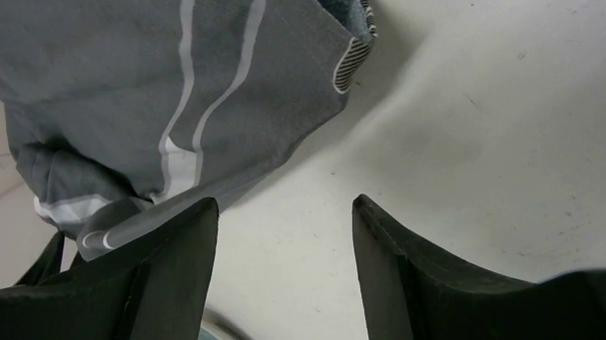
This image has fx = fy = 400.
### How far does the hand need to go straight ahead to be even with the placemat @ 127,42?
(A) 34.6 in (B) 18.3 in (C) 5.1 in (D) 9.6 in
(C)

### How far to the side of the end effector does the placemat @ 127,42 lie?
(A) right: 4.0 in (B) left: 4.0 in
(B)

